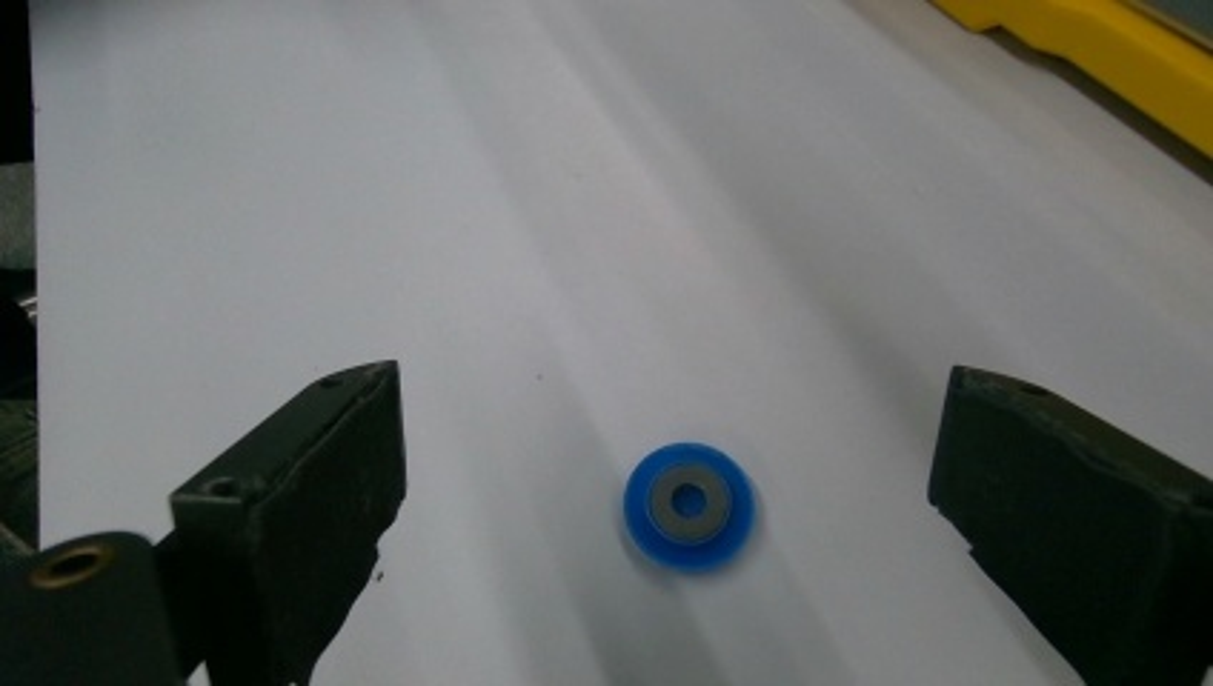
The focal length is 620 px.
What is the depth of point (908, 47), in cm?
21.8
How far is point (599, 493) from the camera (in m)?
0.15
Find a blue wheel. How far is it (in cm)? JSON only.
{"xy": [688, 495], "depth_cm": 14.6}
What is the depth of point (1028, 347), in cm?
15.8
